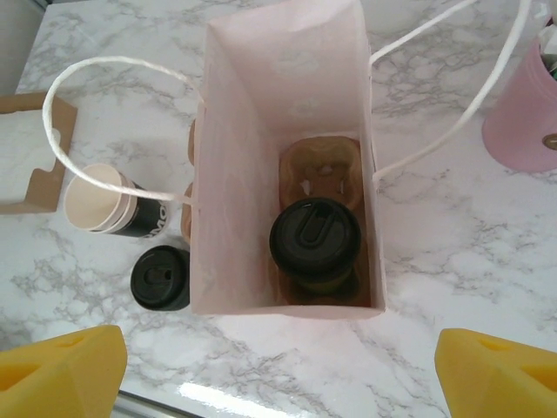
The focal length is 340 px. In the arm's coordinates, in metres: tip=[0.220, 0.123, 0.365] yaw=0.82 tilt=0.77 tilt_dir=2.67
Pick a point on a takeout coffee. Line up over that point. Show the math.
Takeout coffee: pixel (316, 239)
Going straight down, the gripper lands at: (356, 325)
Gap right in the picture ≈ -0.024 m
Gap up in the picture ≈ 0.079 m
Picture right, in the arm's axes = (cos(yaw), sin(yaw)) = (cos(0.82), sin(0.82)) = (0.682, 0.731)
Picture up, in the arm's axes = (-sin(yaw), cos(yaw)) = (-0.731, 0.682)
Move = gap right × picture right + gap up × picture up = -0.024 × (0.682, 0.731) + 0.079 × (-0.731, 0.682) = (-0.074, 0.036) m
Target = tip + move = (0.220, 0.123) + (-0.074, 0.036) = (0.146, 0.159) m
Length of the move = √((-0.074)² + 0.036²) = 0.082 m
Lined up before the move (within 0.02 m)? 0.082 ≥ 0.02, so no
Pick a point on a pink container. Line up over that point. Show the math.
Pink container: pixel (526, 113)
Going straight down, the gripper lands at: (356, 325)
Gap right in the picture ≈ 0.182 m
Gap up in the picture ≈ 0.197 m
Picture right, in the arm's axes = (cos(yaw), sin(yaw)) = (cos(0.82), sin(0.82)) = (0.682, 0.731)
Picture up, in the arm's axes = (-sin(yaw), cos(yaw)) = (-0.731, 0.682)
Move = gap right × picture right + gap up × picture up = 0.182 × (0.682, 0.731) + 0.197 × (-0.731, 0.682) = (-0.020, 0.267) m
Target = tip + move = (0.220, 0.123) + (-0.020, 0.267) = (0.200, 0.390) m
Length of the move = √((-0.020)² + 0.267²) = 0.268 m
Lined up before the move (within 0.02 m)? 0.268 ≥ 0.02, so no
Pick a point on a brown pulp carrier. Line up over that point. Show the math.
Brown pulp carrier: pixel (321, 170)
Going straight down, the gripper lands at: (356, 325)
Gap right in the picture ≈ -0.033 m
Gap up in the picture ≈ 0.204 m
Picture right, in the arm's axes = (cos(yaw), sin(yaw)) = (cos(0.82), sin(0.82)) = (0.682, 0.731)
Picture up, in the arm's axes = (-sin(yaw), cos(yaw)) = (-0.731, 0.682)
Move = gap right × picture right + gap up × picture up = -0.033 × (0.682, 0.731) + 0.204 × (-0.731, 0.682) = (-0.172, 0.115) m
Target = tip + move = (0.220, 0.123) + (-0.172, 0.115) = (0.048, 0.238) m
Length of the move = √((-0.172)² + 0.115²) = 0.207 m
Lined up before the move (within 0.02 m)? 0.207 ≥ 0.02, so no
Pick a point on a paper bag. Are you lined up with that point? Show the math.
Paper bag: pixel (287, 96)
Going straight down, the gripper lands at: (356, 325)
Gap right in the picture ≈ -0.044 m
Gap up in the picture ≈ 0.222 m
Picture right, in the arm's axes = (cos(yaw), sin(yaw)) = (cos(0.82), sin(0.82)) = (0.682, 0.731)
Picture up, in the arm's axes = (-sin(yaw), cos(yaw)) = (-0.731, 0.682)
Move = gap right × picture right + gap up × picture up = -0.044 × (0.682, 0.731) + 0.222 × (-0.731, 0.682) = (-0.192, 0.119) m
Target = tip + move = (0.220, 0.123) + (-0.192, 0.119) = (0.028, 0.242) m
Length of the move = √((-0.192)² + 0.119²) = 0.226 m
Lined up (within 0.02 m)? 0.226 ≥ 0.02, so no
